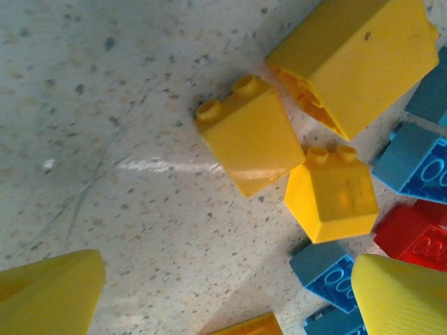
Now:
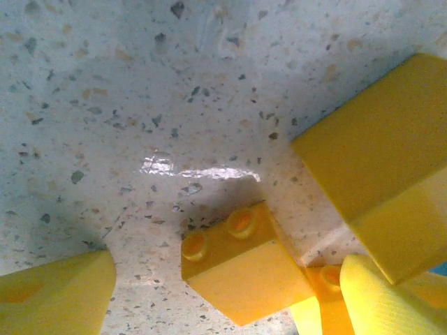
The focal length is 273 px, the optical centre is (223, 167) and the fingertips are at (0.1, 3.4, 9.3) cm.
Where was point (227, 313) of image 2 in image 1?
[235, 179]
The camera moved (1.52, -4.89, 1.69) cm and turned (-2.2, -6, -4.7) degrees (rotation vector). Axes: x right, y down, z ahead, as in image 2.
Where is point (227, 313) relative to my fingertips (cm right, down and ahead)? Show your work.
In image 1: (235, 179)
Lens distortion: small
Without the rotation = (235, 179) rotated by (2.2, 6, 4.7) degrees = (263, 171)
Shift in y = 171 - 313 = -142 px
Pixels from centre = 171 - 167 = 4 px
Depth = (focal length * move down - pixels from centre * move ahead) / shift = (273 * (-4.89) - 4 * 1.69) / (-142) = (-1334.97 - 6.76) / (-142) = -1341.73 / (-142) = 9.4 cm
Right of the camera = (x - centre x) * depth / focal length = (227 - 223) * 9.4 / 273 = 0.1 cm
Down from the camera = (y - centre y) * depth / focal length = (313 - 167) * 9.4 / 273 = 5.0 cm
Offset = (right, down, depth) - fingertips = (0.1, 5.0, 9.4) - (0.1, 3.4, 9.3) = (0.0, 1.6, 0.1) cm
Between the fingers? maybe
